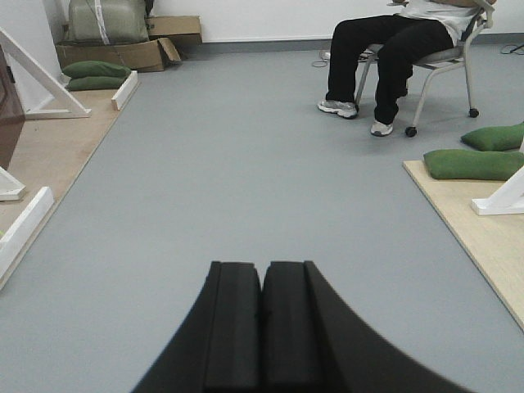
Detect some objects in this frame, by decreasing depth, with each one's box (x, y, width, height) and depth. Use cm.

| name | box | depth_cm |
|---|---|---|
| black cable | [500, 44, 24, 11] | 389.2 |
| cardboard box | [56, 16, 145, 56] | 344.4 |
| green sandbag | [66, 76, 59, 15] | 304.0 |
| green sandbag | [62, 61, 70, 18] | 301.9 |
| white wooden support frame | [0, 27, 92, 93] | 257.3 |
| gray office chair | [355, 0, 140, 138] | 224.8 |
| green sandbag | [461, 123, 63, 28] | 208.4 |
| green sandbag | [424, 149, 100, 32] | 184.4 |
| white wooden support frame | [471, 166, 53, 49] | 158.3 |
| wooden board | [404, 160, 120, 170] | 147.4 |
| white wooden support frame | [0, 187, 54, 102] | 145.3 |

